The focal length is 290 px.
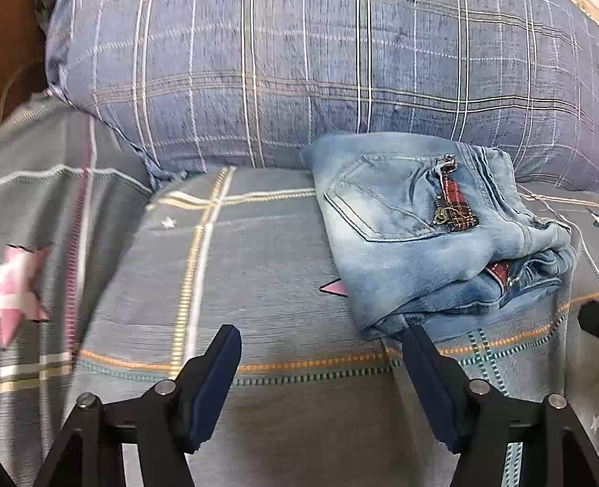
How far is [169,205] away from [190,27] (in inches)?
9.37

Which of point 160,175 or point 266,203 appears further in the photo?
point 160,175

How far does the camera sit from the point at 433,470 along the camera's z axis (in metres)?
0.116

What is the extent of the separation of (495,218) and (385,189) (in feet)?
0.304

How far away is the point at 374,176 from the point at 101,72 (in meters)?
0.401

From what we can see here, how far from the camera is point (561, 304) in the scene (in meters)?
0.172

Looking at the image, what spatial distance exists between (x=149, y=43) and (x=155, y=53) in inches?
0.80

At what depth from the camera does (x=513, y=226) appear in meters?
0.157

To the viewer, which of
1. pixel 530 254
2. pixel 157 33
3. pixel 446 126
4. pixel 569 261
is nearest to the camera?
pixel 530 254

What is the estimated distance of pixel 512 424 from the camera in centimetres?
5.3

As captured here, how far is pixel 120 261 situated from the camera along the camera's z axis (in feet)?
0.832

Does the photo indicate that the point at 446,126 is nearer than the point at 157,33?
No

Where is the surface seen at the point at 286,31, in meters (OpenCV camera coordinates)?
(-0.021, -0.267, 0.296)

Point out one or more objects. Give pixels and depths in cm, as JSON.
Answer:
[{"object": "big plaid pillow", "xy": [321, 52], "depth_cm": 31.1}, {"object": "grey patterned bedspread", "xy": [274, 426], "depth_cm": 14.5}]

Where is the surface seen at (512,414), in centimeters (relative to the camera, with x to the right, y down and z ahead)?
(6.0, 4.9, 5.5)

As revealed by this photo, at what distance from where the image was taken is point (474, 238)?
154 mm

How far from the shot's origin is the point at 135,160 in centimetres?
34.1

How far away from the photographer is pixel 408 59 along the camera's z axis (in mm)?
316
